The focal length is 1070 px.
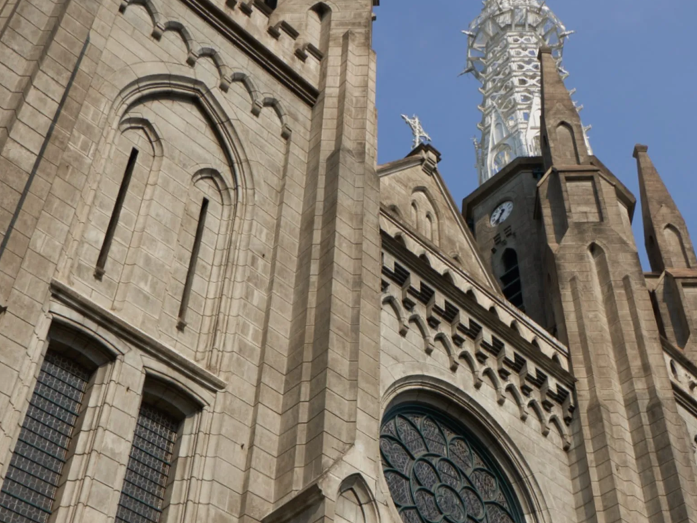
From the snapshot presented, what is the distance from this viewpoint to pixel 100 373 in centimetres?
1199

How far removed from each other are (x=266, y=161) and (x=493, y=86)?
109 feet

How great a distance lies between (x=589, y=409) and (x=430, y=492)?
4.31 m

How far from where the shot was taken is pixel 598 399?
19.8 m

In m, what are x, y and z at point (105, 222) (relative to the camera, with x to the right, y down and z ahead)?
(-2.94, -0.47, 12.98)

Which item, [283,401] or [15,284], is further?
[283,401]

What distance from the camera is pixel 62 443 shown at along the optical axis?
447 inches

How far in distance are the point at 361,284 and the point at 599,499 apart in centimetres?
663

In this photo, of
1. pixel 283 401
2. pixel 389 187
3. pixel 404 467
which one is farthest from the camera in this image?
pixel 389 187

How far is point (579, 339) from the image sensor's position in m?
21.2

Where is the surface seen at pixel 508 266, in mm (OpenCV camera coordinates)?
(4431, 131, 29519)

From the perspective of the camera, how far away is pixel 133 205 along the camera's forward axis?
13.6m

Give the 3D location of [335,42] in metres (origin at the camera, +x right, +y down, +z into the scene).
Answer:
(-0.22, -3.86, 18.81)

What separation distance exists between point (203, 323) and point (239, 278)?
93 cm

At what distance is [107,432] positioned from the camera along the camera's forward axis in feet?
37.8

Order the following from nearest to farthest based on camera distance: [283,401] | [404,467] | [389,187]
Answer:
[283,401] < [404,467] < [389,187]

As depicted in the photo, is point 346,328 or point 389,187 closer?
point 346,328

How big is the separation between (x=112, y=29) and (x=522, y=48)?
37.1 meters

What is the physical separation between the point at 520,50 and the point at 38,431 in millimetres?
41345

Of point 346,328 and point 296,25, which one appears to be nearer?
point 346,328

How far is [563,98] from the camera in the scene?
29.6m

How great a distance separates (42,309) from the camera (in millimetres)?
11361

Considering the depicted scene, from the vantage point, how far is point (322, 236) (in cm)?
1505
